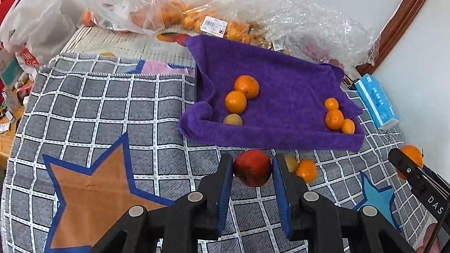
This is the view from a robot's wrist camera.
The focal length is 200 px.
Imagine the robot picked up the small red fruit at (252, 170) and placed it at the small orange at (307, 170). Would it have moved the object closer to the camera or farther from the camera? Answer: farther
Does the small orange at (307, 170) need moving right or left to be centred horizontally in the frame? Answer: left
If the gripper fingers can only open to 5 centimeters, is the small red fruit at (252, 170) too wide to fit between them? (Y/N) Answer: N
